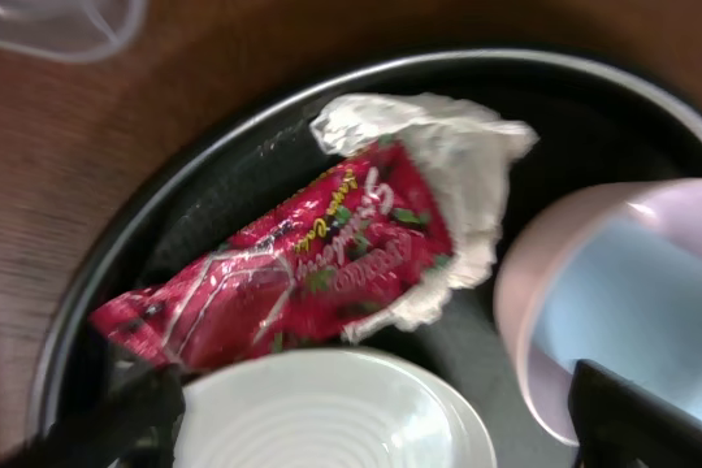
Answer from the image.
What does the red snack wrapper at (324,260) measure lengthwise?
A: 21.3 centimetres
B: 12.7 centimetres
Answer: B: 12.7 centimetres
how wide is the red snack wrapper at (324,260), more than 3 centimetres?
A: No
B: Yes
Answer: B: Yes
